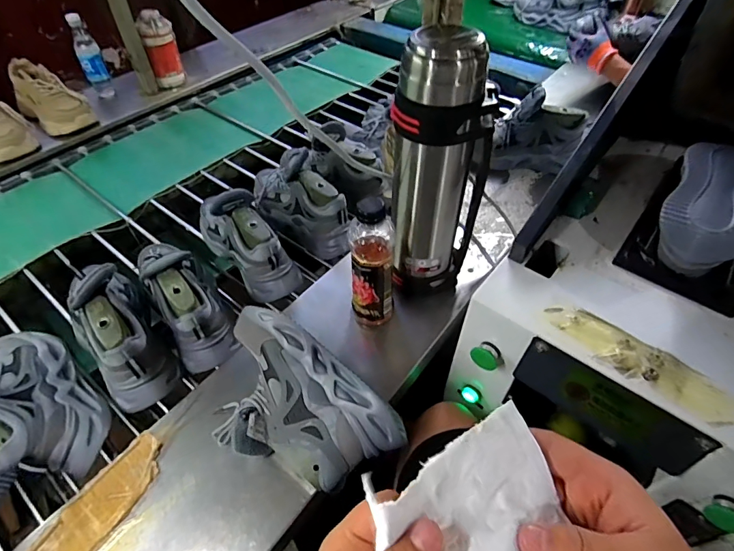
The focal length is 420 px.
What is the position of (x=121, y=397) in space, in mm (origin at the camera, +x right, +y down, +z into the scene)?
(-351, 175, 605)

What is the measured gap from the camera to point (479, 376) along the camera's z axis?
65.3 cm

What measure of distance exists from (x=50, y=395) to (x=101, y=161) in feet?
2.358

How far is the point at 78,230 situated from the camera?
2.951 ft

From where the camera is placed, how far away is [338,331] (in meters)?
0.698

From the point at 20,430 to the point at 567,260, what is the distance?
75.0 centimetres

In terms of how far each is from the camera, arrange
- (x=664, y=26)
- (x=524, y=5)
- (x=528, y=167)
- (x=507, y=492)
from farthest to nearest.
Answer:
(x=524, y=5) > (x=528, y=167) > (x=664, y=26) > (x=507, y=492)

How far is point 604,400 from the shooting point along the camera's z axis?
1.645 ft

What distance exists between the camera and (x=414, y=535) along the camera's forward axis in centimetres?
20.1

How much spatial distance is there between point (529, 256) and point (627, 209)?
20.1cm

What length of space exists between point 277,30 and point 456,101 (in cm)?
139.9

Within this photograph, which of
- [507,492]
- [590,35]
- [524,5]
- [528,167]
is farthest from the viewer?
[524,5]

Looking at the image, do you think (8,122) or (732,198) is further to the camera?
(8,122)

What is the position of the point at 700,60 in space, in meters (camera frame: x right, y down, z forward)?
(0.470, -0.304, 0.597)

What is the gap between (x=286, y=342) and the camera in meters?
0.563

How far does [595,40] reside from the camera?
3.690 ft

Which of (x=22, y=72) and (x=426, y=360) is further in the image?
(x=22, y=72)

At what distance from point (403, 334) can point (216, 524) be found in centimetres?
38.3

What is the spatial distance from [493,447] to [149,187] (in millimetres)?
1021

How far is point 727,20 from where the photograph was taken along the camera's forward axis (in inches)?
20.16

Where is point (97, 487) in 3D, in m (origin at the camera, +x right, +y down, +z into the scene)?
(-0.340, 0.267, 0.532)

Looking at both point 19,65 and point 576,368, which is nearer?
point 576,368

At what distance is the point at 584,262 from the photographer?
1.957ft
